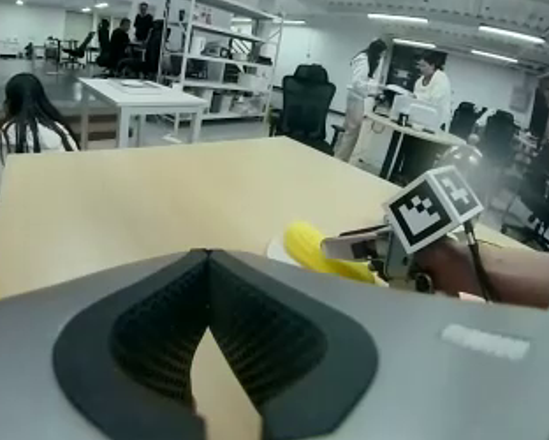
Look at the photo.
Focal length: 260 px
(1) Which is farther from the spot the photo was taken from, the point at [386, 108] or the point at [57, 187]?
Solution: the point at [386, 108]
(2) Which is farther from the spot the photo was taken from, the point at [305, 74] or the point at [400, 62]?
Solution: the point at [400, 62]
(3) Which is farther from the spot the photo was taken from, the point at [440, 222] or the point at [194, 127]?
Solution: the point at [194, 127]
